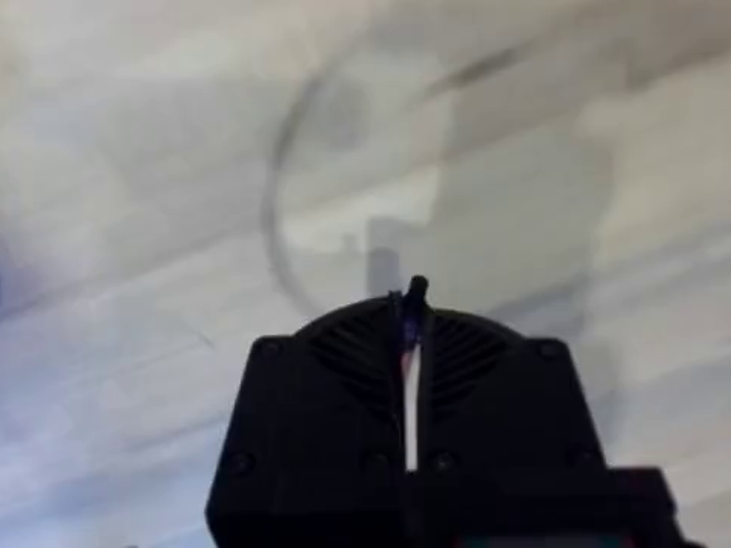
Question: How far away does the spot at pixel 142,513 sit from the point where this was shot (millimetres)? Answer in JSON.
Answer: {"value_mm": 329}

Question: How far away does the spot at pixel 2,366 sit from the point where this was shot (millimetres)? Answer in JSON.
Answer: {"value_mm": 312}

Question: How far away does the spot at pixel 517,114 sit from the point where this was shot (millimetres)? Answer in JSON.
Answer: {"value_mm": 273}

Question: How far away does the spot at pixel 168,472 sit from the point where this was shot (millimetres)? Answer in JSON.
Answer: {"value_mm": 323}

Question: How far away does the spot at pixel 69,452 sit from the point where this was shot (millimetres)? Answer in JSON.
Answer: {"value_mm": 322}

Question: How far away does the spot at pixel 651,416 sit from the point where this was shot (millimetres)? Answer in JSON.
Answer: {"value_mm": 308}

